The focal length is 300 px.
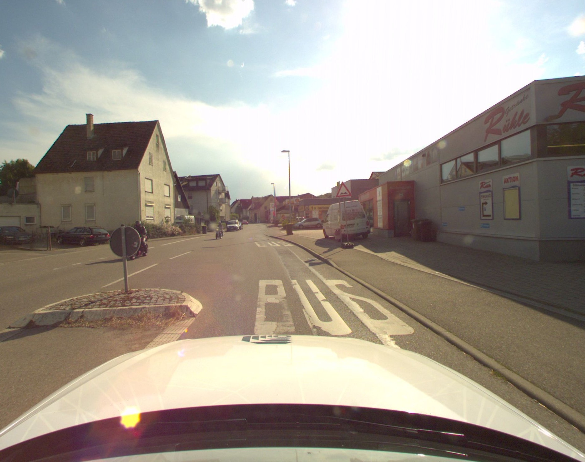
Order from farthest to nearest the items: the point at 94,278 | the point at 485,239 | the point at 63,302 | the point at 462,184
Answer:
1. the point at 462,184
2. the point at 485,239
3. the point at 94,278
4. the point at 63,302

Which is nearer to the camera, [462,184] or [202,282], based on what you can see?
[202,282]

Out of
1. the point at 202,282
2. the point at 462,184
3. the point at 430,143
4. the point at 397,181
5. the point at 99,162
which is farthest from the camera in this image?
the point at 99,162

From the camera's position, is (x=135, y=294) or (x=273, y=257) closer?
(x=135, y=294)

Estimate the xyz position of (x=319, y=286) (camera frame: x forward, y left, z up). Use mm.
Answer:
(7329, -588, -1283)

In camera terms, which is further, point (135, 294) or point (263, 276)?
point (263, 276)

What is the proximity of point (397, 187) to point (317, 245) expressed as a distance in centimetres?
565

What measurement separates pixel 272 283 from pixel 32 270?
339 inches

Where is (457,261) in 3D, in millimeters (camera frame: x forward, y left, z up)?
(9670, -4855, -879)

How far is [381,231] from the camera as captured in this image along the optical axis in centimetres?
1961

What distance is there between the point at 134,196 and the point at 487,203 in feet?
89.1

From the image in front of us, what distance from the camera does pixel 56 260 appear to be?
476 inches

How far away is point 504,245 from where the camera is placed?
33.1ft

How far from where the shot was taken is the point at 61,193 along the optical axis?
88.0 feet

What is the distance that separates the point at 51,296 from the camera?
5.96 m

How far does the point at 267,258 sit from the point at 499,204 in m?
8.18

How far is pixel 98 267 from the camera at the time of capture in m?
9.95

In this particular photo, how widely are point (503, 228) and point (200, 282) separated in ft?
30.8

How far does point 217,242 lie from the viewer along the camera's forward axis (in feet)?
73.9

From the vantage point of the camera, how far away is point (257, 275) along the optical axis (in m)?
8.60

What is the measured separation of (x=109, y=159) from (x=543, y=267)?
105 feet

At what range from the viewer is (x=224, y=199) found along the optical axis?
229 feet

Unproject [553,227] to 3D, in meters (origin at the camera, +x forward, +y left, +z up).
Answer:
(8.68, -6.75, 0.12)
